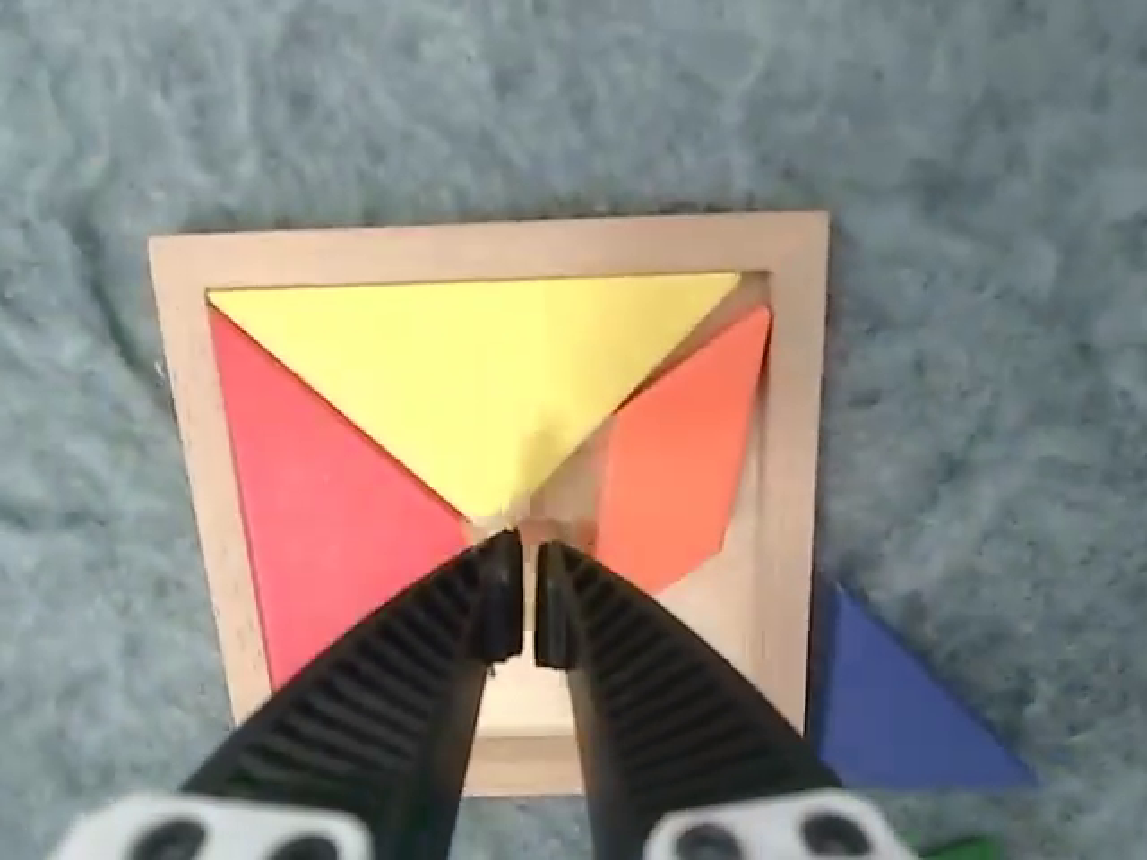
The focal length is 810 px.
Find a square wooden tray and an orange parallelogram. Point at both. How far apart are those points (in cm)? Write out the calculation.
Square wooden tray: at (800, 450), depth ≈ 15.7 cm
Orange parallelogram: at (674, 457), depth ≈ 15.6 cm
Offset across the image ≈ 2.4 cm
Depth offset = 15.7 - 15.6 = 0.1 cm
Total distance = √(offset across the image² + depth offset²) = √(2.4² + 0.1²) = 2.4 cm
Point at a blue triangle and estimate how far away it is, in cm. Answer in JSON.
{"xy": [888, 706], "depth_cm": 17.0}
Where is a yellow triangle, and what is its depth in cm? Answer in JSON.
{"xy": [475, 369], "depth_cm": 15.1}
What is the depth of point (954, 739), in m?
0.171
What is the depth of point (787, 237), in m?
0.145
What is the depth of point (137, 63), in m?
0.146
